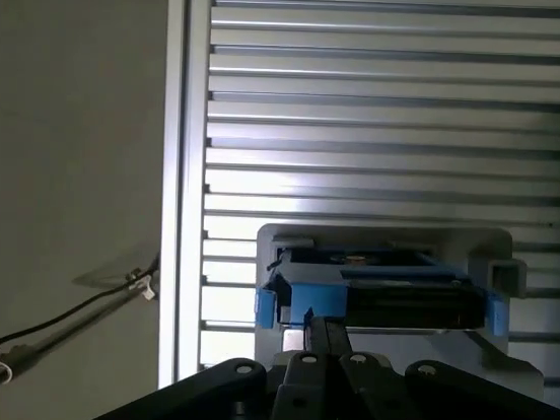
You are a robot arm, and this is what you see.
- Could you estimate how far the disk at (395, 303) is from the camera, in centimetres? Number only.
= 18.7
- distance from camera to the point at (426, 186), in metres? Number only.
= 0.335
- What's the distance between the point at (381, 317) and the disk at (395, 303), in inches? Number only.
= 0.4
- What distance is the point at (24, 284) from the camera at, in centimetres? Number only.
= 118.6
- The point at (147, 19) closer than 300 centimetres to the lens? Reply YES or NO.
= YES
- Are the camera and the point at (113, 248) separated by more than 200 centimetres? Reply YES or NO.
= NO
